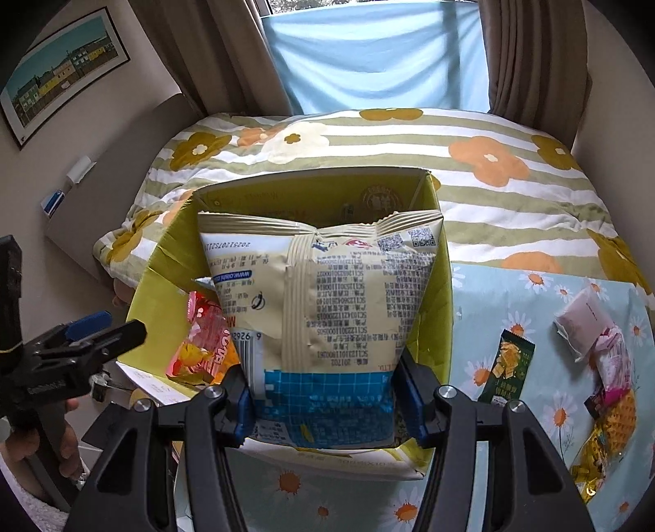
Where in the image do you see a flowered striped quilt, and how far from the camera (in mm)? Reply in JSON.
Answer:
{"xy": [491, 163], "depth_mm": 579}

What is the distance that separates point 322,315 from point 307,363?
0.017 metres

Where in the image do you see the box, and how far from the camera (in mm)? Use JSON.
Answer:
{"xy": [438, 286], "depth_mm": 155}

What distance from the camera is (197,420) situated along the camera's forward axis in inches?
2.38

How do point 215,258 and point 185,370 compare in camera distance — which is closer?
point 215,258

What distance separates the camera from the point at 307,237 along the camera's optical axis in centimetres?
10.1

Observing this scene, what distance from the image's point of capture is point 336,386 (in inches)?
3.15

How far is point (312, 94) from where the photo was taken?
1060mm

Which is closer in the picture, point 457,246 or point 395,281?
point 395,281

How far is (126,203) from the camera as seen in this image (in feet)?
2.609

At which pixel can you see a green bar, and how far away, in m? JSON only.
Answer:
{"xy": [507, 364], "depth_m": 0.195}

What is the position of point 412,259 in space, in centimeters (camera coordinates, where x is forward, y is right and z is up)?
(9.1, 3.2, 0.7)

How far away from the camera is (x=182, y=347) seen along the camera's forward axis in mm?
231

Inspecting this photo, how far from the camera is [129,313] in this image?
21.4cm

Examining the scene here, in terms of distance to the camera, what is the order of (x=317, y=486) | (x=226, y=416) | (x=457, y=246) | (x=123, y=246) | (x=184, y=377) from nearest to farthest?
(x=226, y=416), (x=317, y=486), (x=184, y=377), (x=457, y=246), (x=123, y=246)

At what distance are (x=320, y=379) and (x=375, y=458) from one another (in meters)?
0.086

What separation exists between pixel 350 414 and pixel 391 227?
0.253 feet

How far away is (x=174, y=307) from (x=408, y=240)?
0.945ft

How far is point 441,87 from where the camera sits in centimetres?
86.5

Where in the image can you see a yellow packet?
[606,433]

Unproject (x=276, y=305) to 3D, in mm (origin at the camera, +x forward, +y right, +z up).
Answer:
(87, -18, -10)
